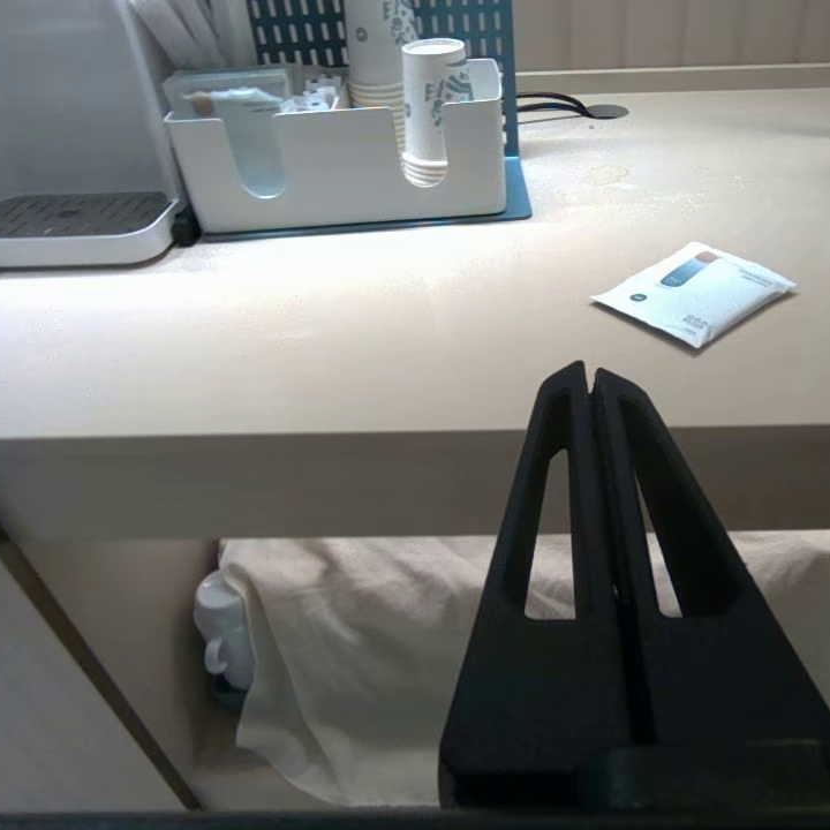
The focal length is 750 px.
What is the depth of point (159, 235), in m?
0.639
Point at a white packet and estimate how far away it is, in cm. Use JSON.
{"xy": [691, 295], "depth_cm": 55.1}
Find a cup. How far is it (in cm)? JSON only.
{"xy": [435, 59], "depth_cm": 60.7}
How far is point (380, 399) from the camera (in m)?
0.477
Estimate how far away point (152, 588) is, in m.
0.721
